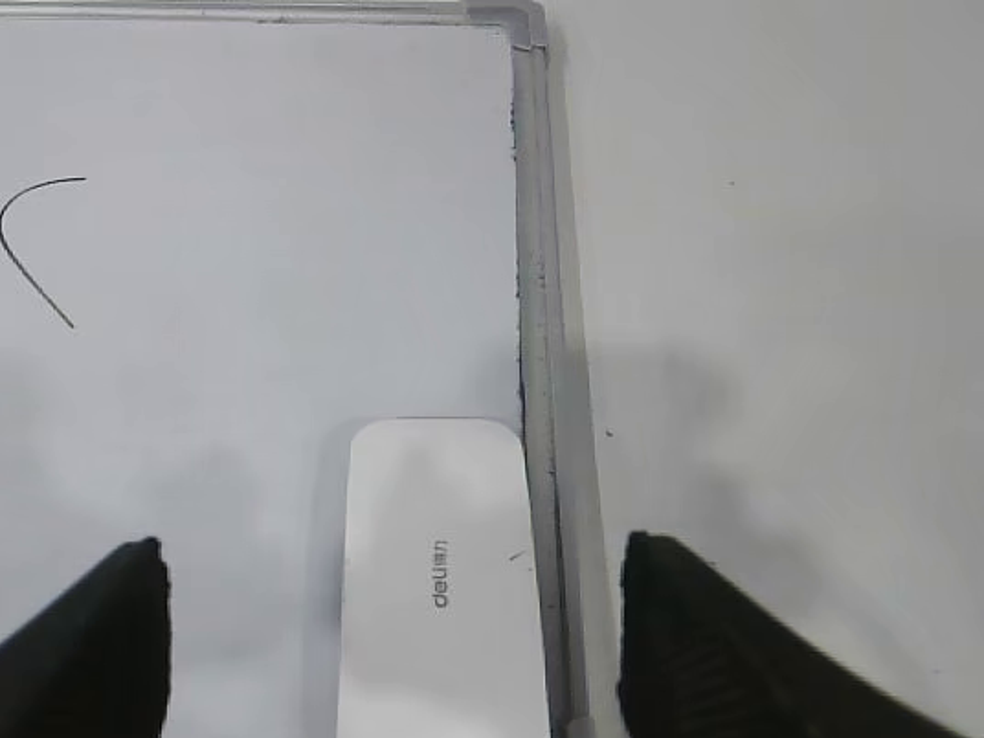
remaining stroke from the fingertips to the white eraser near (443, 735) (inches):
3.7
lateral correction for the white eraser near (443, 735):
right
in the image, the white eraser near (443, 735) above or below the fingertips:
below
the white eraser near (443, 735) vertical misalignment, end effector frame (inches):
down: 4.6
